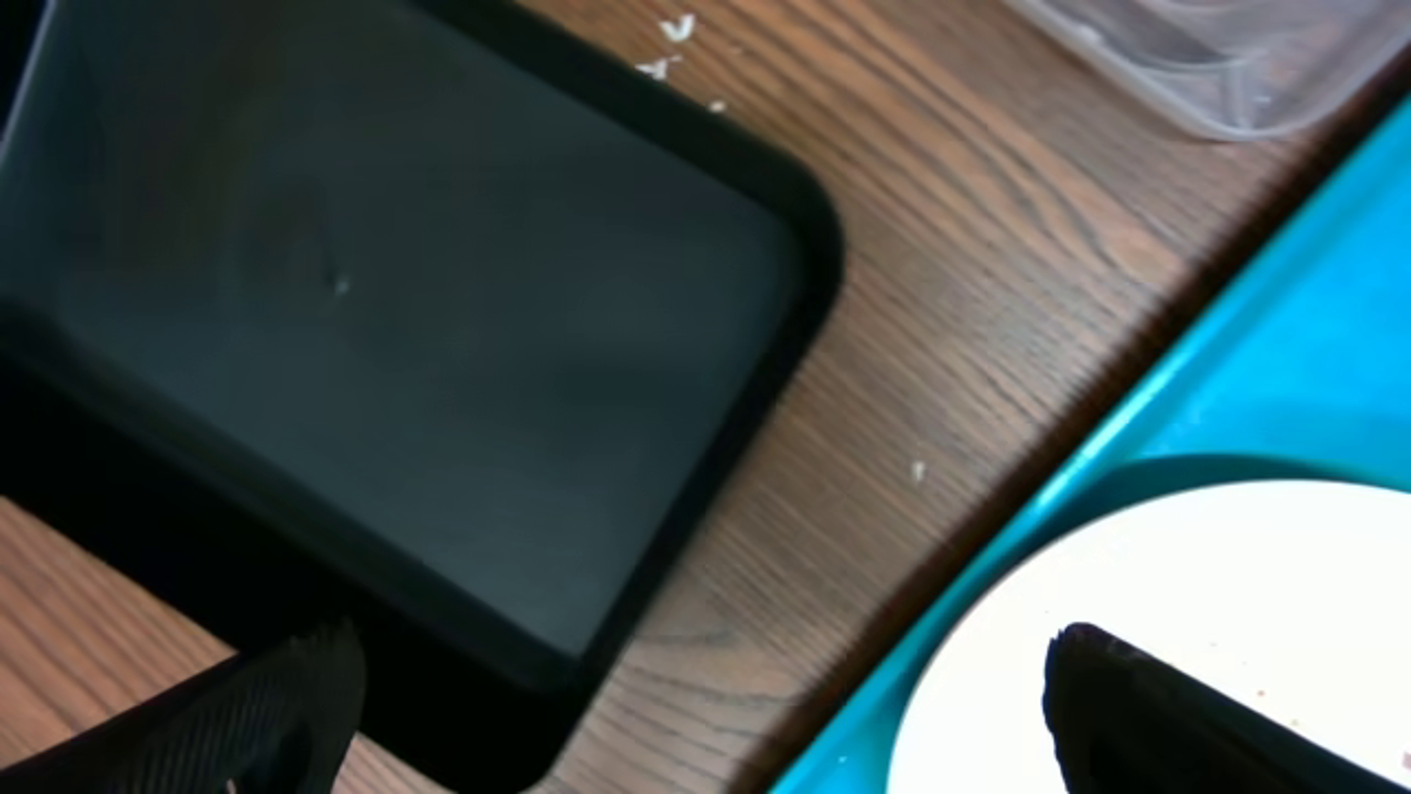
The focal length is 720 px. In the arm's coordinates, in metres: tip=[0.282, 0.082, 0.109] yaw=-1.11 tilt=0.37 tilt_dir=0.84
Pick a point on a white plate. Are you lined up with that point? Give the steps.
White plate: at (1246, 576)
Spot straight below the gripper: (761, 470)
Offset right in the image ≈ 0.128 m
Offset up in the image ≈ -0.021 m
Image right, in the arm's axes = (cos(yaw), sin(yaw)) = (cos(-1.11), sin(-1.11)) = (0.445, -0.896)
Image up, in the arm's axes = (-sin(yaw), cos(yaw)) = (0.896, 0.445)
Move = offset right × image right + offset up × image up = 0.128 × (0.445, -0.896) + (-0.021) × (0.896, 0.445) = (0.038, -0.124) m
Goal = tip + move = (0.282, 0.082) + (0.038, -0.124) = (0.320, -0.042) m
Distance to move = √(0.038² + (-0.124)²) = 0.130 m
Lined up (within 0.02 m)? 0.130 ≥ 0.02, so no
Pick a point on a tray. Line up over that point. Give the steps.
Tray: at (1271, 400)
Spot straight below the gripper: (761, 470)
Offset right in the image ≈ 0.131 m
Offset up in the image ≈ 0.025 m
Image right, in the arm's axes = (cos(yaw), sin(yaw)) = (cos(-1.11), sin(-1.11)) = (0.445, -0.896)
Image up, in the arm's axes = (-sin(yaw), cos(yaw)) = (0.896, 0.445)
Move = offset right × image right + offset up × image up = 0.131 × (0.445, -0.896) + 0.025 × (0.896, 0.445) = (0.081, -0.106) m
Goal = tip + move = (0.282, 0.082) + (0.081, -0.106) = (0.363, -0.024) m
Distance to move = √(0.081² + (-0.106)²) = 0.133 m
Already lined up (within 0.02 m)? 0.133 ≥ 0.02, so no
